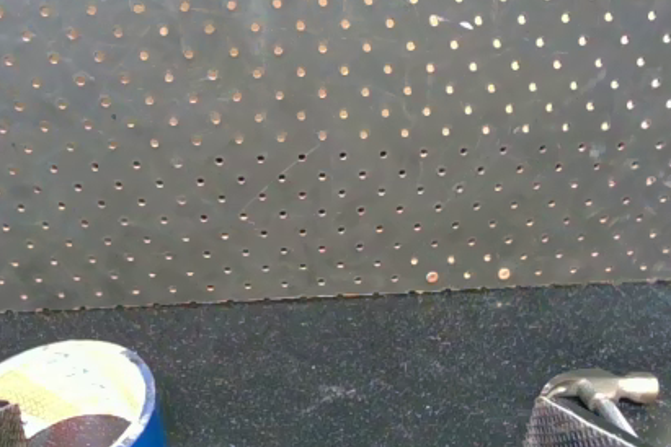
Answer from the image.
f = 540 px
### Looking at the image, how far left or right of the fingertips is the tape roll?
10.9 cm left

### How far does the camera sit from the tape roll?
28.4 cm

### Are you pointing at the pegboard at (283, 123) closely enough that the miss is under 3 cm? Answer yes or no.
yes

